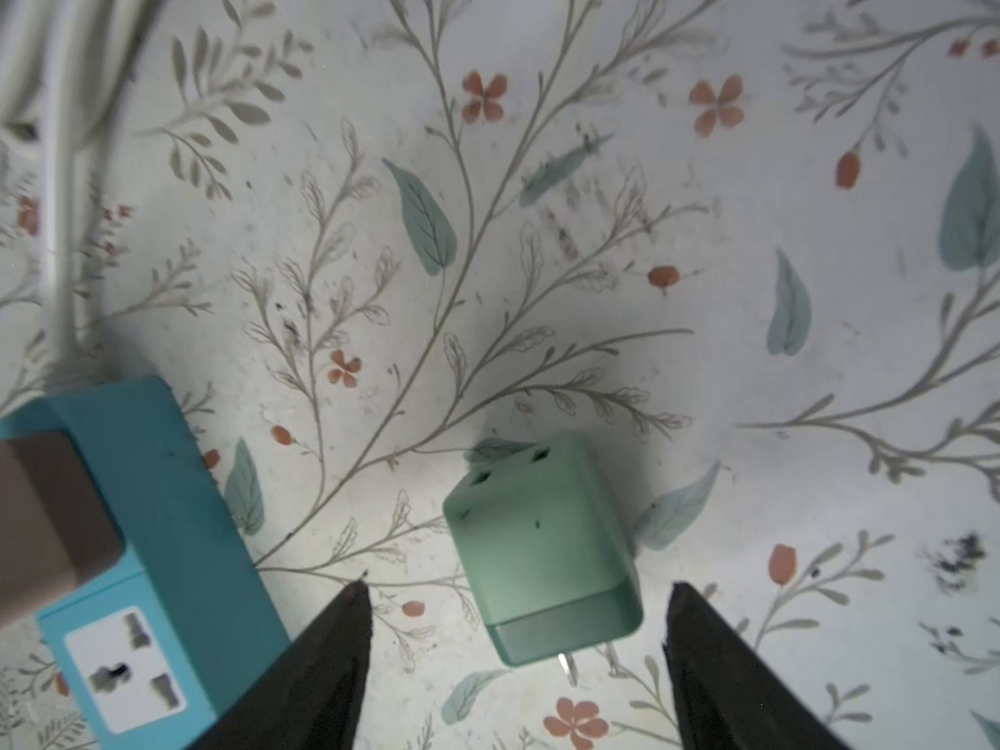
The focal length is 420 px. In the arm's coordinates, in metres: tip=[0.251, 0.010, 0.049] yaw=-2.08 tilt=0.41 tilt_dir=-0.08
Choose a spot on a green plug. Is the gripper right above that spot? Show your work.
Green plug: pixel (541, 551)
Where the gripper would land: (523, 572)
Gap right in the picture ≈ 0.005 m
Gap up in the picture ≈ 0.005 m
Picture right, in the arm's axes = (cos(yaw), sin(yaw)) = (cos(-2.08), sin(-2.08)) = (-0.487, -0.873)
Picture up, in the arm's axes = (-sin(yaw), cos(yaw)) = (0.873, -0.487)
Move = gap right · picture right + gap up · picture up = 0.005 · (-0.487, -0.873) + 0.005 · (0.873, -0.487) = (0.002, -0.007) m
Goal = tip + move = (0.251, 0.010) + (0.002, -0.007) = (0.253, 0.003) m
Distance to move = √(0.002² + (-0.007)²) = 0.007 m
Lined up (within 0.02 m)? 0.007 < 0.02, so yes
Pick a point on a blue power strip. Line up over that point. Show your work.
Blue power strip: pixel (155, 468)
Where the gripper would land: (523, 572)
Gap right in the picture ≈ -0.121 m
Gap up in the picture ≈ 0.016 m
Picture right, in the arm's axes = (cos(yaw), sin(yaw)) = (cos(-2.08), sin(-2.08)) = (-0.487, -0.873)
Picture up, in the arm's axes = (-sin(yaw), cos(yaw)) = (0.873, -0.487)
Move = gap right · picture right + gap up · picture up = -0.121 · (-0.487, -0.873) + 0.016 · (0.873, -0.487) = (0.073, 0.098) m
Goal = tip + move = (0.251, 0.010) + (0.073, 0.098) = (0.324, 0.108) m
Distance to move = √(0.073² + 0.098²) = 0.122 m
Already lined up (within 0.02 m)? 0.122 ≥ 0.02, so no
